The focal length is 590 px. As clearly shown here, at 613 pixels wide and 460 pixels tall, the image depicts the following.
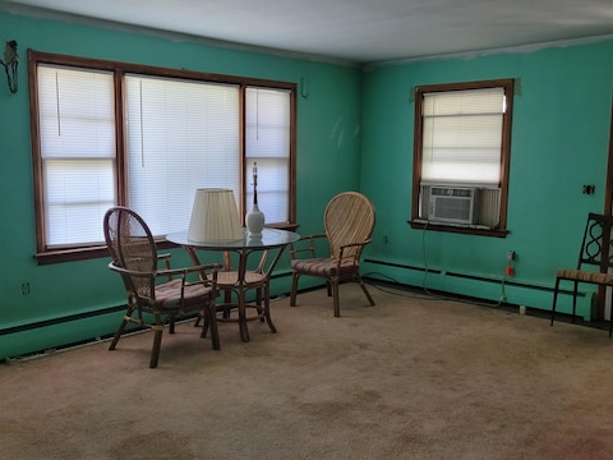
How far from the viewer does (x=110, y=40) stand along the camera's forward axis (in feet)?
14.4

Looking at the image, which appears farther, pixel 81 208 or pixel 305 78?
pixel 305 78

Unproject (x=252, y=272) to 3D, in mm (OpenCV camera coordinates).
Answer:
(-442, 347, 4774)

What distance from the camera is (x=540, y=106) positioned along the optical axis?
5370 mm

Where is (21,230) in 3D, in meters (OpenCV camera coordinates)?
(-1.99, 0.00, 4.03)

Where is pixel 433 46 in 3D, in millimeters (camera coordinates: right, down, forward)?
(1165, -1685, 5486)

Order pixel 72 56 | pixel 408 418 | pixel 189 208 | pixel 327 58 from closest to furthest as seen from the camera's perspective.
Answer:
pixel 408 418
pixel 72 56
pixel 189 208
pixel 327 58

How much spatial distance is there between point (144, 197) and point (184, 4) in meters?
1.61

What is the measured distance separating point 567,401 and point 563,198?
2346 mm

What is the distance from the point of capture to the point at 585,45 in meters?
5.06

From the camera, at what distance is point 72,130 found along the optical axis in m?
4.24

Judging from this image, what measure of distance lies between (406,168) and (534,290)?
1802 mm

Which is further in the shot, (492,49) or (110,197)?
(492,49)

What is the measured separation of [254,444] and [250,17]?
9.48 ft

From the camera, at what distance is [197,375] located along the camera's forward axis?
3764mm

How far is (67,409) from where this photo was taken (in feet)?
10.6

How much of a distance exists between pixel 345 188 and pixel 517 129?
6.27ft

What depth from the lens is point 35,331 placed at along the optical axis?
13.5ft

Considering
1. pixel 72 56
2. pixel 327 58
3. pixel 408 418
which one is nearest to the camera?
pixel 408 418

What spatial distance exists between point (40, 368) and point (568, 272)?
4078mm

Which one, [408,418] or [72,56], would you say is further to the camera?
[72,56]

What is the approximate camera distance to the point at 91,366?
387 centimetres

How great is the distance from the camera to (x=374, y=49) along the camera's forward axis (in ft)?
18.4
